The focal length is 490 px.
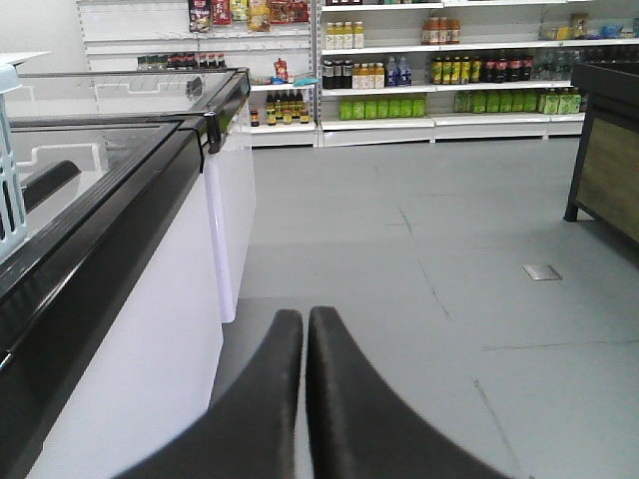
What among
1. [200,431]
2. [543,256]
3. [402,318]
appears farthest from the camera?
[543,256]

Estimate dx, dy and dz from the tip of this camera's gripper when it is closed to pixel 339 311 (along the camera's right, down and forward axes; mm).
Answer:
(118, 314, 1667)

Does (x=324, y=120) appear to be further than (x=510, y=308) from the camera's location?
Yes

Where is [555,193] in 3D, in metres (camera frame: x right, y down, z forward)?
(1.413, -0.138, 2.824)

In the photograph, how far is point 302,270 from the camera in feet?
6.81

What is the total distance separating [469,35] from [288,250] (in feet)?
8.96

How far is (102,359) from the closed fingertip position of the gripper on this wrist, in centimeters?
40.1

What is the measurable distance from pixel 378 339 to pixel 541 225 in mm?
1269

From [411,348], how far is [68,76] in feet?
4.59

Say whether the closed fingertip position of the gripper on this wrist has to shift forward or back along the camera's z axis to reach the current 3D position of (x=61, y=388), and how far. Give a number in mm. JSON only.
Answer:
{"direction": "forward", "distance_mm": 231}

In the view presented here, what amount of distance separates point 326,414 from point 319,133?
3844 millimetres

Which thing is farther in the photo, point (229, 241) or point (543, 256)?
point (543, 256)

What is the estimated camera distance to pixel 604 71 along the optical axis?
2.00m

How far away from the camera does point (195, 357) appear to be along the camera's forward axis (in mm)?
835

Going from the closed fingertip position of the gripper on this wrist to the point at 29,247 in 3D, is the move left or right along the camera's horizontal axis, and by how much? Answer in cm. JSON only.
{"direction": "left", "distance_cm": 24.1}

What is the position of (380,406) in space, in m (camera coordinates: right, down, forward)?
(0.011, 0.029, 0.076)

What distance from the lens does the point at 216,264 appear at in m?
1.10

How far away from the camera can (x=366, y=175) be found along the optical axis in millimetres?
3236

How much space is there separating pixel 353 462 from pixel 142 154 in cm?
71.5

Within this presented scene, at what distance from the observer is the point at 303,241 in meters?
2.33

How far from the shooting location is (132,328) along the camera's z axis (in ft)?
1.77

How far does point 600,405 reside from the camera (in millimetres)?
1343

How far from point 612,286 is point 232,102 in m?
1.60

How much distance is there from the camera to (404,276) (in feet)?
6.55

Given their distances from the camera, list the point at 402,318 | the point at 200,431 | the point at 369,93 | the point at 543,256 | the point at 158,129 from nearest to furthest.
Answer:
the point at 200,431, the point at 158,129, the point at 402,318, the point at 543,256, the point at 369,93

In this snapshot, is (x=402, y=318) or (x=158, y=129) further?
(x=402, y=318)

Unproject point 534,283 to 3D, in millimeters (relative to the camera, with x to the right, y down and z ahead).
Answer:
(884, 260, 1929)
